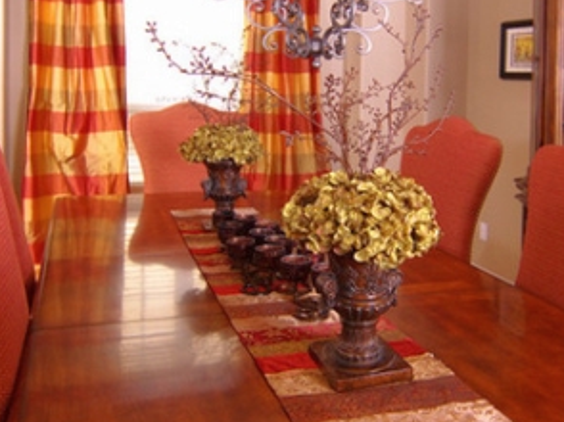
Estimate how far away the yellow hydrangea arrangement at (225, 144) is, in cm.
241.2
